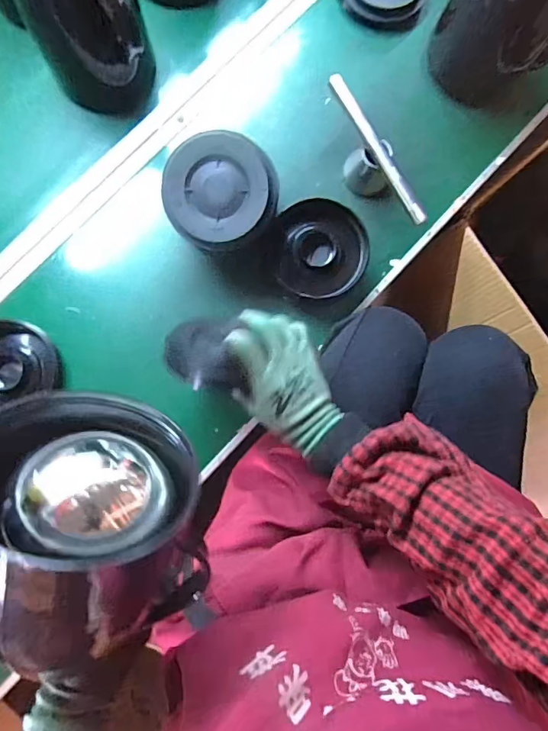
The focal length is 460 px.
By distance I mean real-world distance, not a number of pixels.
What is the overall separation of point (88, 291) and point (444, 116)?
0.52m

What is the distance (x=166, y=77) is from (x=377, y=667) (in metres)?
0.69

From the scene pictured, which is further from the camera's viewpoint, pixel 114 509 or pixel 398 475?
pixel 398 475

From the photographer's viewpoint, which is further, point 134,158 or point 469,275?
point 469,275

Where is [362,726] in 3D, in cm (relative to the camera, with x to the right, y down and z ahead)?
(4.7, 19.1, 24.3)

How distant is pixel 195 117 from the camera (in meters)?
0.60

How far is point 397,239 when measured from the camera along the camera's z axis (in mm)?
605

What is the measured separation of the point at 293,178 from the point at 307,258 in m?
0.12

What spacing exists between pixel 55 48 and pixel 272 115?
26.1cm

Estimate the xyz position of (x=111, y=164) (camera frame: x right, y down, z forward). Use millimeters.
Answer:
(-207, -257, 587)

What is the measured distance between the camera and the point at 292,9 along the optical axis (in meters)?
0.62

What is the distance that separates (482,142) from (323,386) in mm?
436

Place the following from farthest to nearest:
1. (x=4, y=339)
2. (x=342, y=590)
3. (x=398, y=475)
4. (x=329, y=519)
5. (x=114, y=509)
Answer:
(x=4, y=339) > (x=329, y=519) > (x=342, y=590) > (x=398, y=475) > (x=114, y=509)

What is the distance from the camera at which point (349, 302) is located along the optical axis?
58.8 centimetres

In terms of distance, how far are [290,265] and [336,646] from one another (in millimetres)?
407

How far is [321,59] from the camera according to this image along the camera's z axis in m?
0.62

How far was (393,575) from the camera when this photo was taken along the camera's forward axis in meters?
0.45

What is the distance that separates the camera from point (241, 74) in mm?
615

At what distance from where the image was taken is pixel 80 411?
1.011 ft

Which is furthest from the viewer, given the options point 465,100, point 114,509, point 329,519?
point 465,100

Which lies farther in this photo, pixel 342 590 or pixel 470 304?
pixel 470 304

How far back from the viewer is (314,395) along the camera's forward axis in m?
0.44

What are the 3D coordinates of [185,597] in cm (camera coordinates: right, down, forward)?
(-6.8, 17.9, 35.4)
